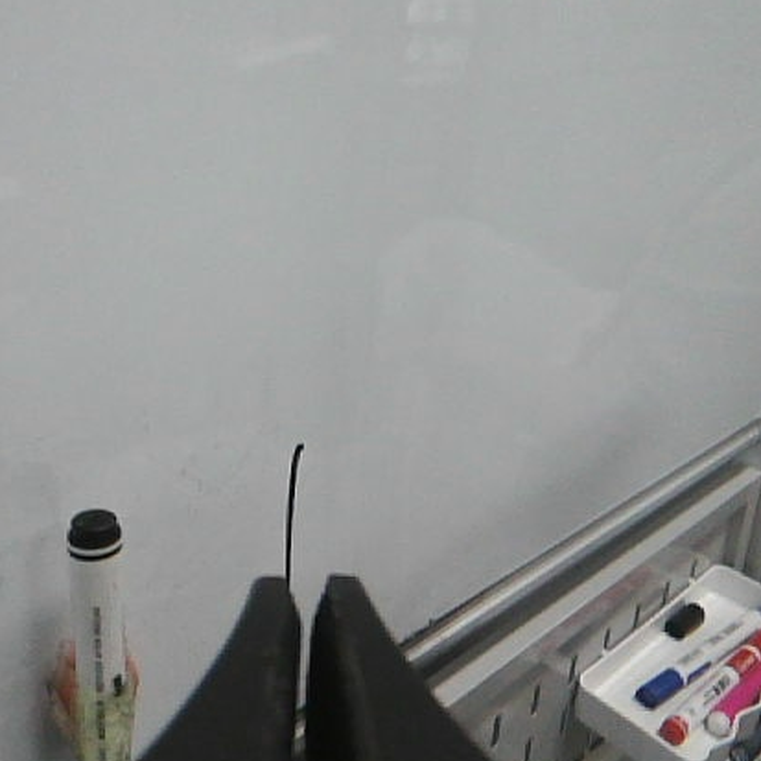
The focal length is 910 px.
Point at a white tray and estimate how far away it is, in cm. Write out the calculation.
Position in the image: (607, 706)
Edges: (649, 621), (754, 717)
Span in the image = sqrt((754 - 649)^2 + (717 - 621)^2) = 142 px
Real span ≈ 9.6 cm
Distance from the camera = focal length * real span / span in the image = 910 * 9.6 / 142 = 61.5 cm
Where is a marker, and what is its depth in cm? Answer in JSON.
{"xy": [697, 660], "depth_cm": 62.2}
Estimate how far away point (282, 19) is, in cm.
27.1
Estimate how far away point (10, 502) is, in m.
0.257
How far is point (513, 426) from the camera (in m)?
0.431
